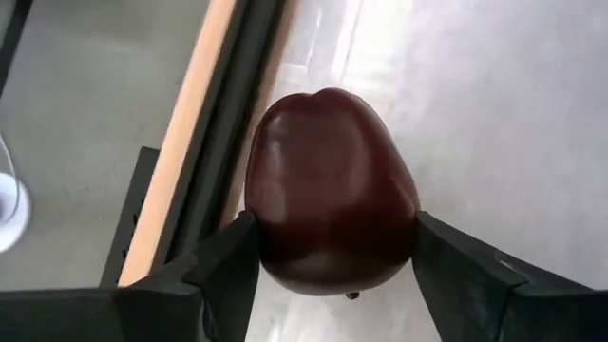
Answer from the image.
In this image, the depth of pixel <219, 203> is roughly 6.0 in.
Depth comparison of pixel <561, 83> and pixel <8, 248>: the farther is pixel <8, 248>.
In this image, the depth of pixel <193, 114> is roughly 5.9 in.
